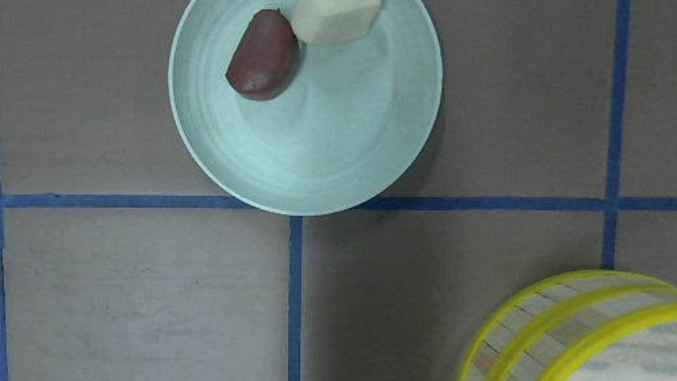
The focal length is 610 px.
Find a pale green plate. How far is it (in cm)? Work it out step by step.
Location: (318, 148)
Edge pixels: (169, 76), (440, 76)
Size in pixels = 440 − 169 = 271 px
Real size ≈ 19.9 cm
Distance from the camera = focal length × real size ÷ size in pixels = 610 × 19.9 ÷ 271 = 44.8 cm
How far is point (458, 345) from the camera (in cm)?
48.6
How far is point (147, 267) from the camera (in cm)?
49.3
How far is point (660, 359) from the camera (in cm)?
39.2
